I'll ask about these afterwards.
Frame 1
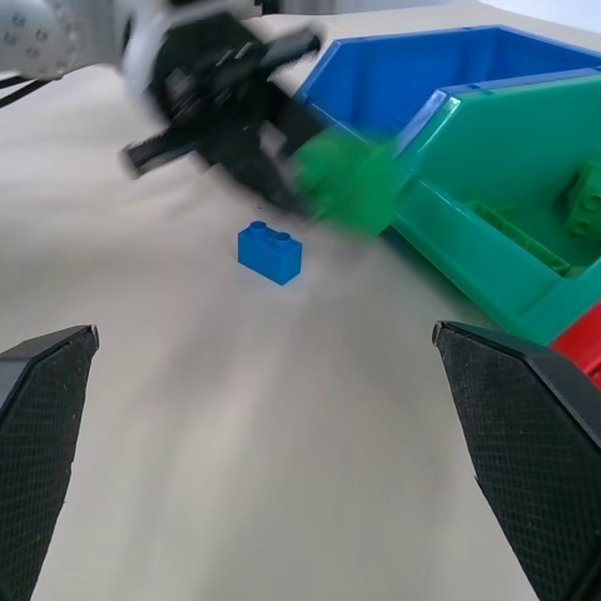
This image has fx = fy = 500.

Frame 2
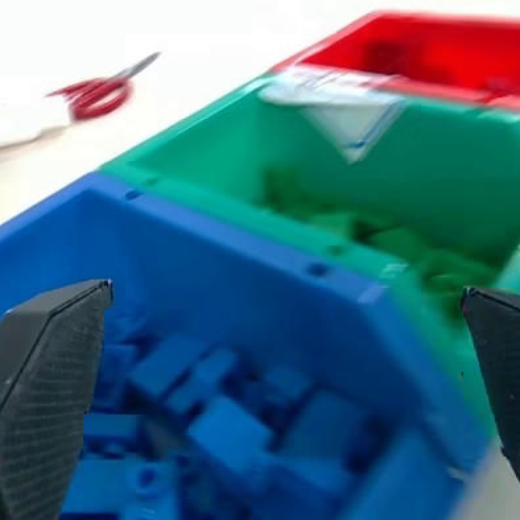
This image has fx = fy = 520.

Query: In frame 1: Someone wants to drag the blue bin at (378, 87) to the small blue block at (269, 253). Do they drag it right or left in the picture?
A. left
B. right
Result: A
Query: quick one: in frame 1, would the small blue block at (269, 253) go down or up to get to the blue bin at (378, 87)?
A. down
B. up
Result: B
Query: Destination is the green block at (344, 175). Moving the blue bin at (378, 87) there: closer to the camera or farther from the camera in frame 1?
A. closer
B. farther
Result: A
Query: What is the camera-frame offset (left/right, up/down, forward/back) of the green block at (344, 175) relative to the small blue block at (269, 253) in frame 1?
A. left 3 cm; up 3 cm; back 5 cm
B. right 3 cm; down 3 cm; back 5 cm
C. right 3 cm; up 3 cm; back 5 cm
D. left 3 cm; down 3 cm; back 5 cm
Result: C
